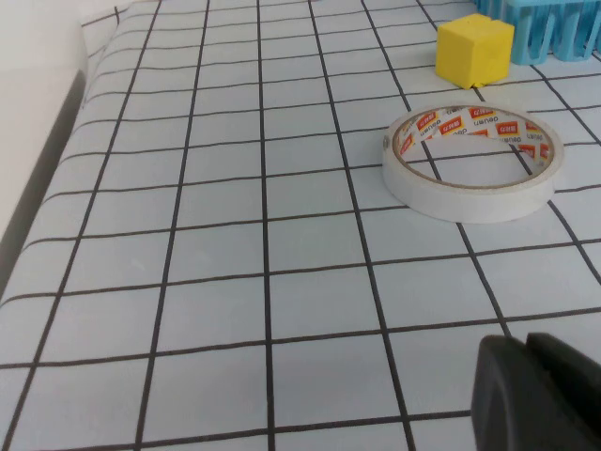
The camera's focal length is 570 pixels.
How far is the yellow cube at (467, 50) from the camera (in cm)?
38.0
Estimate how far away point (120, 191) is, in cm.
33.3
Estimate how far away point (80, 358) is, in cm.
24.0
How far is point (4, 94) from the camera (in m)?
0.614
